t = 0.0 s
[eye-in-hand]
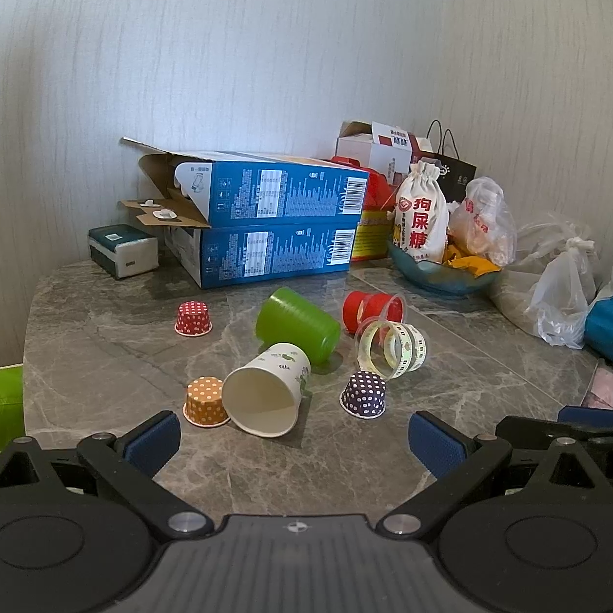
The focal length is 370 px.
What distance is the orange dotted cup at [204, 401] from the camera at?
Around 32.2 cm
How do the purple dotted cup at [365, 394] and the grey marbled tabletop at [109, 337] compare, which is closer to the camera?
The purple dotted cup
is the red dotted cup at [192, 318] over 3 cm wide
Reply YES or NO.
YES
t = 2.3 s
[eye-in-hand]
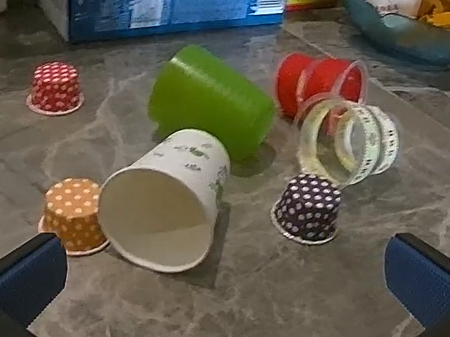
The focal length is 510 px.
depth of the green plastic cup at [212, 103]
Around 38.8 cm
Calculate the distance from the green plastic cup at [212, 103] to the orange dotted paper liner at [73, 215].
Around 14.3 cm
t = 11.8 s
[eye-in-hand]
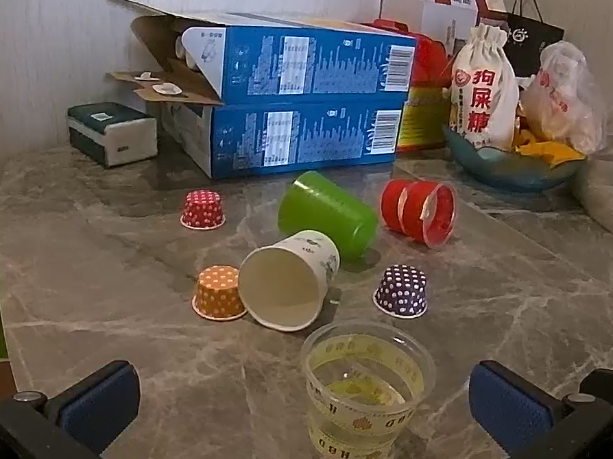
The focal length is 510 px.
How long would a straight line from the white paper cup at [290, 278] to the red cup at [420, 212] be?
Around 20.5 cm
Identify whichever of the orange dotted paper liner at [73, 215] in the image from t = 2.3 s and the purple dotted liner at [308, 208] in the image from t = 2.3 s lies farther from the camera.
The purple dotted liner
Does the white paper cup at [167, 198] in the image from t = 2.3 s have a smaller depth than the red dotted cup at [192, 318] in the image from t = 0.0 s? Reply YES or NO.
YES
